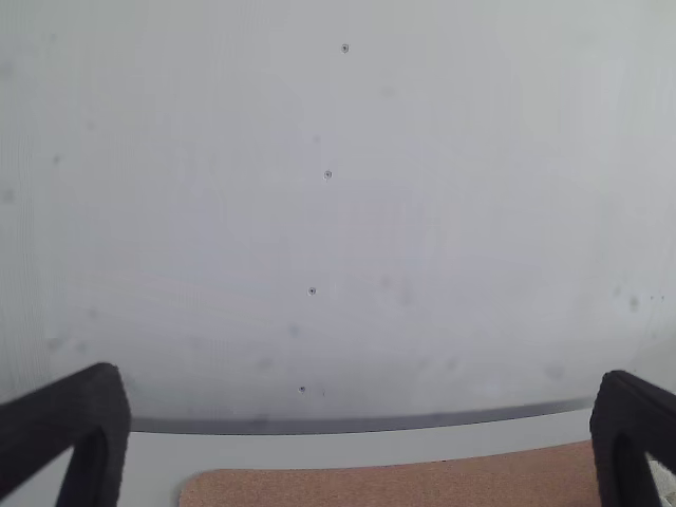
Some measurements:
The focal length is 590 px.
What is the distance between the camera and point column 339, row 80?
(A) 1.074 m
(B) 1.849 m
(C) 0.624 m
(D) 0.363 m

C

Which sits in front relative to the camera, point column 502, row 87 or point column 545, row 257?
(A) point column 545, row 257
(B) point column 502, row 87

B

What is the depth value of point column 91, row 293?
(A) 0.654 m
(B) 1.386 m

A

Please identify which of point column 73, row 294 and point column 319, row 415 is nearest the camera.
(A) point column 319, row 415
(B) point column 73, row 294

B

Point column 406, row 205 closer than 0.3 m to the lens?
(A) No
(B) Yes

A

